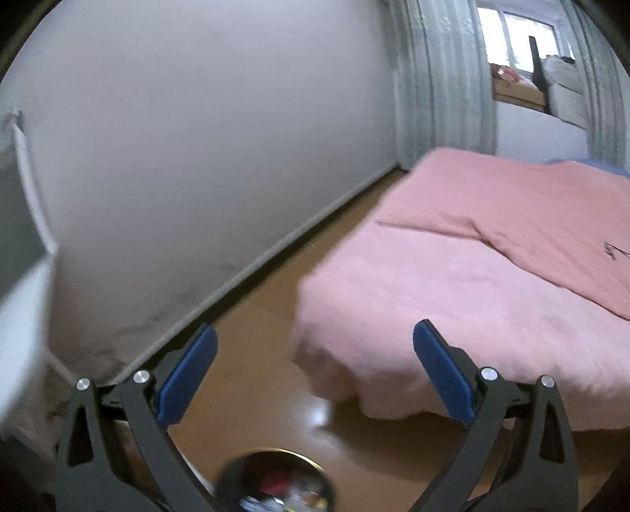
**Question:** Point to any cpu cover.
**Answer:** I can't find the cpu cover in this picture.

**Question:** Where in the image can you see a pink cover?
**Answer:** <492, 256>

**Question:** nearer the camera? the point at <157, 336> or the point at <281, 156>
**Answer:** Pretty sure it's the point at <157, 336>.

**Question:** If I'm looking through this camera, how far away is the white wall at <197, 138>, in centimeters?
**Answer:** Roughly 71.1 centimetres.

